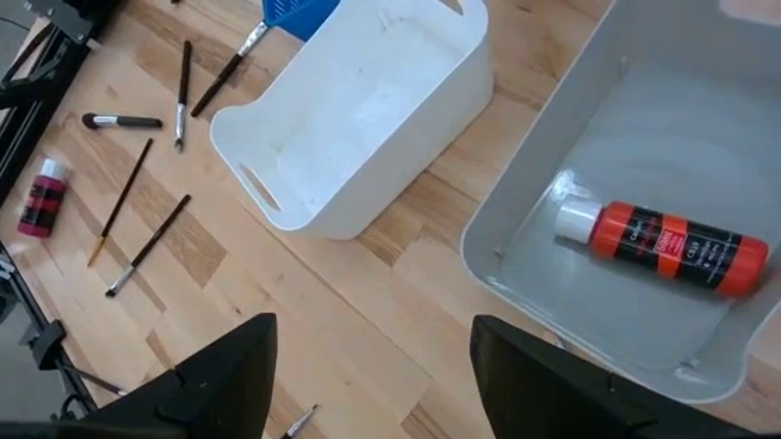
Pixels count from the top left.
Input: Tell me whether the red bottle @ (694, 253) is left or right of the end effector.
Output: Should be right.
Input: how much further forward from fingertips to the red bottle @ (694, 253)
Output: Roughly 13.5 cm.
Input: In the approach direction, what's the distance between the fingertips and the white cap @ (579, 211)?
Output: The white cap @ (579, 211): 17.7 cm.
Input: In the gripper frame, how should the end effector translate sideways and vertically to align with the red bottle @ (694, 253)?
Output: The gripper should go 18.6 cm right and 2.9 cm down.
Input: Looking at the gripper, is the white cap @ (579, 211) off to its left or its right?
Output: It's right for the white cap @ (579, 211).
